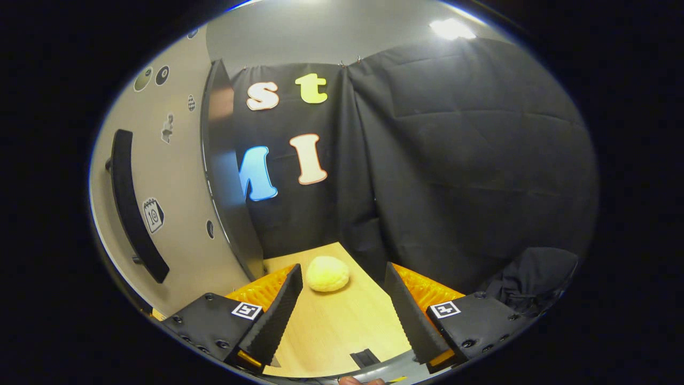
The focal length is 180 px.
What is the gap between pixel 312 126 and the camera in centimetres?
89.6

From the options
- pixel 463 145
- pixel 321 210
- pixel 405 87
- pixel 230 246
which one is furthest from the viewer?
pixel 321 210

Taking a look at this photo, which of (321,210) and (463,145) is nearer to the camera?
(463,145)

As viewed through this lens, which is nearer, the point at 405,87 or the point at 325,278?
the point at 325,278

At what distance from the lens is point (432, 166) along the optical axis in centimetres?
64.2

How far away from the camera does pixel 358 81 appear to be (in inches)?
32.74

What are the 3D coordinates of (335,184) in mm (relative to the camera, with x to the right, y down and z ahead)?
(-42, -77, 989)

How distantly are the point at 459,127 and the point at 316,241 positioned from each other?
980 mm

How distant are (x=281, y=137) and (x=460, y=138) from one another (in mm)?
850

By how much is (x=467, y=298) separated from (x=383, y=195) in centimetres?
80.0

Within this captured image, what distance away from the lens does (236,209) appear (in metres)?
0.44

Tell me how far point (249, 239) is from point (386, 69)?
1117 mm

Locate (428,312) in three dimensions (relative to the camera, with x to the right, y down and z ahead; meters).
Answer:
(0.046, 0.071, 0.064)

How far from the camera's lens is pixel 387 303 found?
1.360 feet

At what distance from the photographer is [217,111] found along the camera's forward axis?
0.994 ft

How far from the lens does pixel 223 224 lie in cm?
31.1

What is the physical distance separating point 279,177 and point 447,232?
2.827 ft

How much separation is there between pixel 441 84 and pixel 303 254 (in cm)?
113.9

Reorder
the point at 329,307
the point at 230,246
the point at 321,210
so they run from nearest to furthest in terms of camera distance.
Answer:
the point at 230,246, the point at 329,307, the point at 321,210

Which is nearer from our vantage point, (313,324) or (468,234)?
(313,324)

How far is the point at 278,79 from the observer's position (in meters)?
0.76

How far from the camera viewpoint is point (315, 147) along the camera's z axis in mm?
914

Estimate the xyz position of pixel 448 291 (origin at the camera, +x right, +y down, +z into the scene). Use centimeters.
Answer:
(7.1, 7.3, 8.3)
